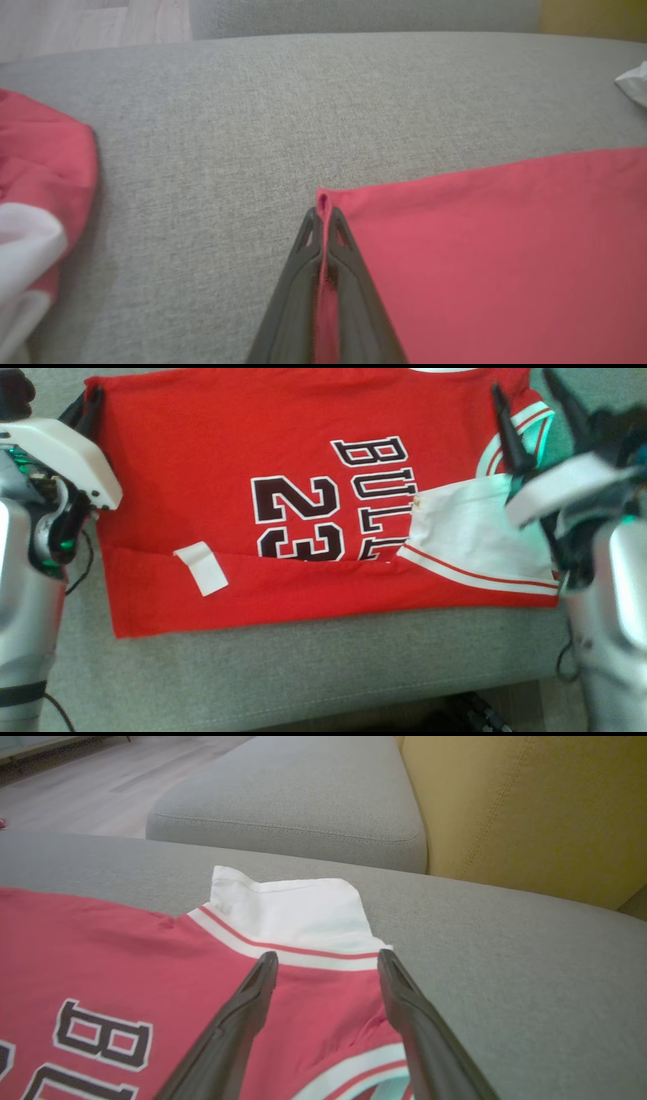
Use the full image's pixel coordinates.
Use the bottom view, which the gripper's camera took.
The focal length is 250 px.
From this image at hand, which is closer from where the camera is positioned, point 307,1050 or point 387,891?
point 307,1050

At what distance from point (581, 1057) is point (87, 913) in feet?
1.183

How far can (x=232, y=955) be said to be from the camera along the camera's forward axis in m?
0.175

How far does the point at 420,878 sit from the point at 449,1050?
10.03 inches

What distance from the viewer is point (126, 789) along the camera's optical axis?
1427 millimetres

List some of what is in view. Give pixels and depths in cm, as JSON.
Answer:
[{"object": "grey cushion", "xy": [304, 801], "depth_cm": 46.0}, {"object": "yellow cushion", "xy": [504, 813], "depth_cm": 32.5}]

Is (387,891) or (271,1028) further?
(387,891)

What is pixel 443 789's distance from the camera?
1.519ft

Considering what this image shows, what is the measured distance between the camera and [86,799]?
1.315 metres

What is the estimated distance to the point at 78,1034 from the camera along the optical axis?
136 millimetres

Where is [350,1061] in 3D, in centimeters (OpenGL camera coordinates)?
(1.4, -6.4, -13.0)

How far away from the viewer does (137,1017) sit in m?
0.144

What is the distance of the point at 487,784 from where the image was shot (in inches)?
13.04

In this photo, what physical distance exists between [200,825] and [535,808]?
0.516 m

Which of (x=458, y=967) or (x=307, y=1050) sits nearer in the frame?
(x=307, y=1050)

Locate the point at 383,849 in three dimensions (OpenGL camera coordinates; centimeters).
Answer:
(10.5, 15.8, -43.9)

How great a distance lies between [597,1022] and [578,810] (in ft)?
0.925

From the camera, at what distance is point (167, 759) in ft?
6.137
